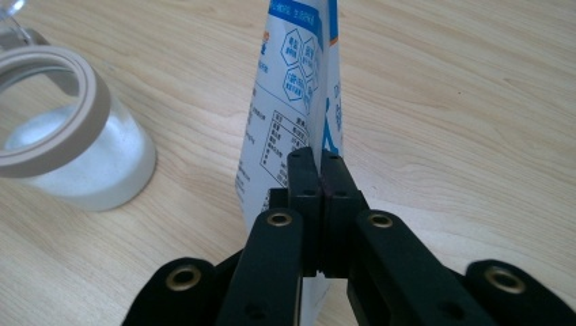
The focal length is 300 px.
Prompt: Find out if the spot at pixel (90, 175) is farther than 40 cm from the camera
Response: Nope

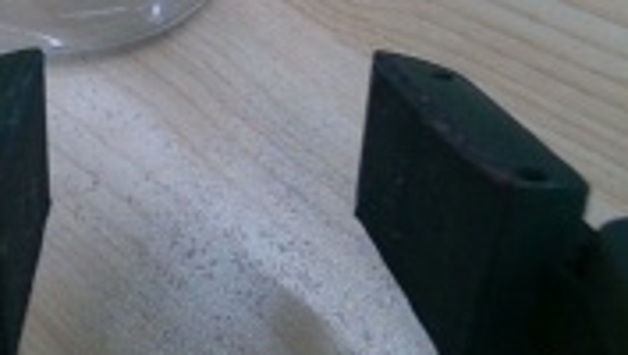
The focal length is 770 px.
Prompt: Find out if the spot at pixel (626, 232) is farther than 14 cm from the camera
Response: Nope

